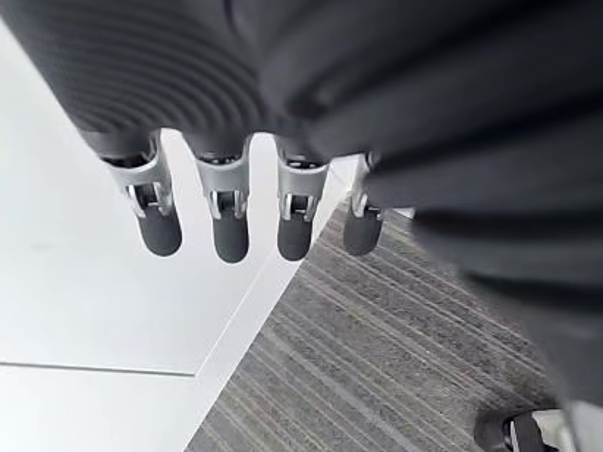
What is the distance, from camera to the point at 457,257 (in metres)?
0.078

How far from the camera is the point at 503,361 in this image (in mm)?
533

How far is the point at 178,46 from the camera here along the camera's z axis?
0.072m

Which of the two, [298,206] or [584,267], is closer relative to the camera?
[584,267]

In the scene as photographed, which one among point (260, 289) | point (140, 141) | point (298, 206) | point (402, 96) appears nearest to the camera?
point (402, 96)

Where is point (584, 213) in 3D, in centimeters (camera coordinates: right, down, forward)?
(4.0, -0.2, 6.4)

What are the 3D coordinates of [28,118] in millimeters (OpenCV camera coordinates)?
(-199, -78, 334)

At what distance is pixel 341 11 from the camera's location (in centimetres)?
5.9

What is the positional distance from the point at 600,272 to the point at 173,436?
77.9 cm

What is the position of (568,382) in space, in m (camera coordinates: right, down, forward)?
(0.052, 0.030, 0.085)

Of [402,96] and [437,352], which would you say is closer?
[402,96]

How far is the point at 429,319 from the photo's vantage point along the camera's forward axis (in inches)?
22.85

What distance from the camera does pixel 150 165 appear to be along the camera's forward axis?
0.132 m

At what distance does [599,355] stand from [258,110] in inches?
2.94

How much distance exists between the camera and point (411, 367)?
57.8cm

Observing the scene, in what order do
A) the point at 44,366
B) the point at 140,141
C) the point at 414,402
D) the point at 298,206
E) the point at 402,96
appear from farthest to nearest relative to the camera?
the point at 414,402
the point at 44,366
the point at 298,206
the point at 140,141
the point at 402,96

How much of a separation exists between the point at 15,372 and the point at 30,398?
1.95 inches

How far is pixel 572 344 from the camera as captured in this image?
0.077 meters

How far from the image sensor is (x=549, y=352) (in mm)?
81

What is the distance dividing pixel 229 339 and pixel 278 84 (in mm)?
643

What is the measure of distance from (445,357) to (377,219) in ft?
1.364

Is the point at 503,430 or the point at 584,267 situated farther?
the point at 503,430

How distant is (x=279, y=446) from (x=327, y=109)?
658 mm
